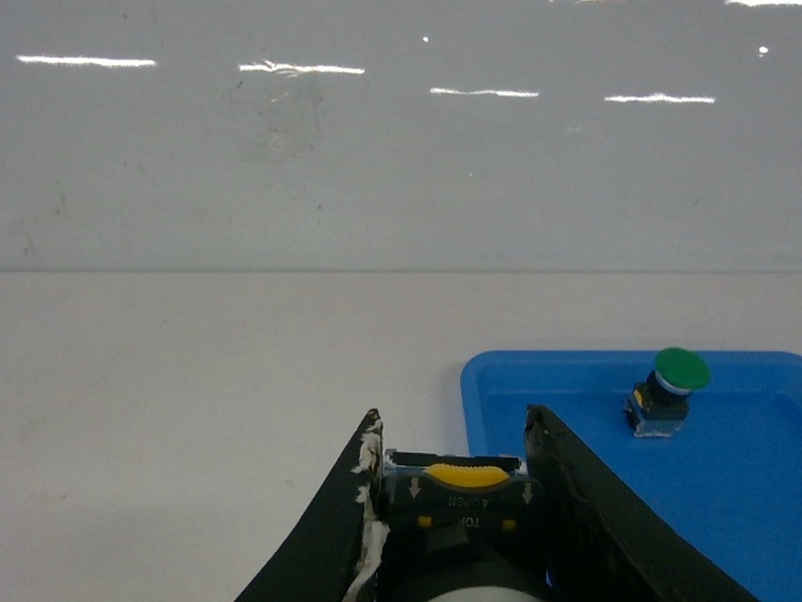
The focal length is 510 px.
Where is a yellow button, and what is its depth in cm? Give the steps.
Pixel: (469, 477)
Edge pixels: (430, 474), (507, 478)
Apparent size = sqrt((507 - 430)**2 + (478 - 474)**2) = 77 px
Actual size ~ 1.3 cm
Depth = focal length * actual size / apparent size = 510 * 1.3 / 77 = 8.6 cm
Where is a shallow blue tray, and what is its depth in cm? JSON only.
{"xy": [722, 482], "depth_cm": 38.9}
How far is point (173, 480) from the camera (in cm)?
37.4
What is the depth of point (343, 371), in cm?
45.6
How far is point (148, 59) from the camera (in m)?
0.45
